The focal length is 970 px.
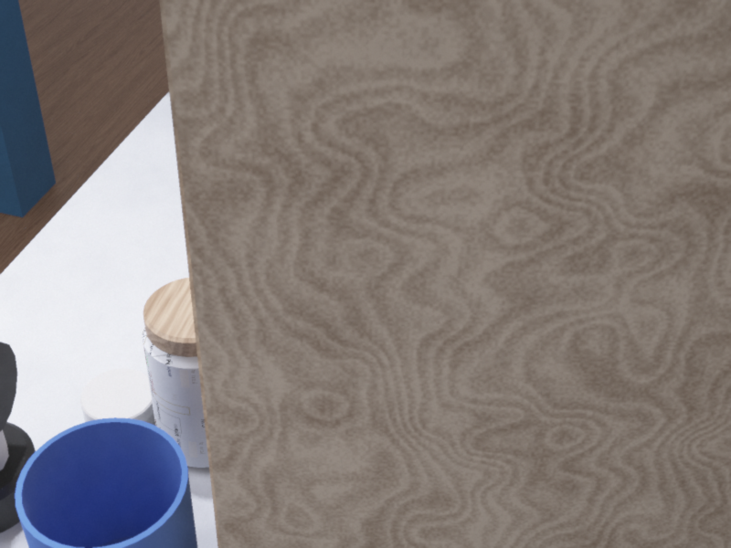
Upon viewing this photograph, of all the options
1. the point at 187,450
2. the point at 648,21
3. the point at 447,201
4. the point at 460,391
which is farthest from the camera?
the point at 187,450

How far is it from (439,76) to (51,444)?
319 mm

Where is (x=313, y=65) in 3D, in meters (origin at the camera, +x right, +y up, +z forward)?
(-0.015, 0.060, 0.279)

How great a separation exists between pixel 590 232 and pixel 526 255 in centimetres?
2.2

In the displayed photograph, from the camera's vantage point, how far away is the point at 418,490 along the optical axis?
15.85 inches

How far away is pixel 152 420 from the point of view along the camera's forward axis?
0.630m

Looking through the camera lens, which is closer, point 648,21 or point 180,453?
point 648,21

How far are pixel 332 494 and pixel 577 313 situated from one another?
0.450 feet

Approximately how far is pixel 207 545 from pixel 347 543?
175mm

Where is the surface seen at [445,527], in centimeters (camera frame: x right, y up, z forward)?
(3.4, -10.9, 41.8)

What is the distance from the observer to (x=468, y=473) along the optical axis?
39.4cm

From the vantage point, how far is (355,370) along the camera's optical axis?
0.358 metres

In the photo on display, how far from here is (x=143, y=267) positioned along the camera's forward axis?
0.770 meters

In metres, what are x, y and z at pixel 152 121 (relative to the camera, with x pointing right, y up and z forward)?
(-0.206, 0.147, 0.938)

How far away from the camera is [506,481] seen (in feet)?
1.301

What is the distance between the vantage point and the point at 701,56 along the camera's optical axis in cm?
27.2

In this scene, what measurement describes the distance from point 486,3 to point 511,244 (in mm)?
85

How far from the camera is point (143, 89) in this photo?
7.409 feet

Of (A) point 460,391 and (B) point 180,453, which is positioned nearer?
(A) point 460,391

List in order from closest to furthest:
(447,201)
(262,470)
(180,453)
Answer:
(447,201)
(262,470)
(180,453)

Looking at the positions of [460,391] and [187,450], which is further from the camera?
[187,450]

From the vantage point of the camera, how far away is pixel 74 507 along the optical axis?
21.09 inches

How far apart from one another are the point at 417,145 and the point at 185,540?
28.5 centimetres
